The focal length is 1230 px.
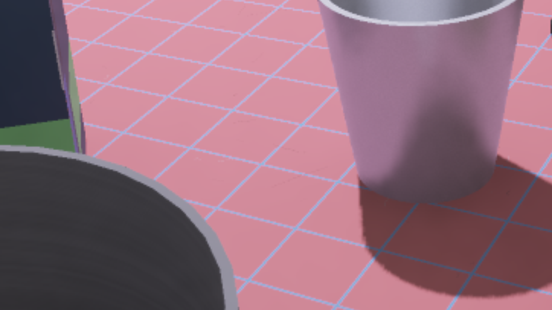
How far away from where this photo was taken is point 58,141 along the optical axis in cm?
46.2

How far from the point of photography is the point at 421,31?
430 mm

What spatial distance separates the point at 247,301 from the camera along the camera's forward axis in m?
0.436

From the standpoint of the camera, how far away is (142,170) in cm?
51.8

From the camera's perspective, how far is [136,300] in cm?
35.4
